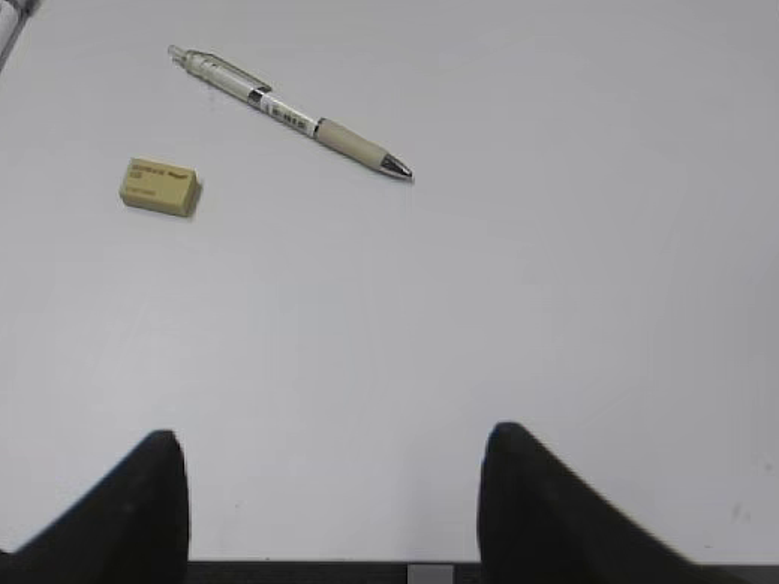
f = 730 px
<question>If a level laser beam moves downward across the image from its top, which of the eraser seen at <158, 187> or the pen seen at <228, 78> does it cross first?</question>
<answer>the pen</answer>
<question>Sweeping upward from the bottom border of the picture, would the pen seen at <228, 78> be reached after the eraser seen at <158, 187>?</question>
<answer>yes</answer>
<question>Looking at a transparency of this image from the side where it reads correctly, is the pen seen at <228, 78> to the right or left?</question>
<answer>left</answer>
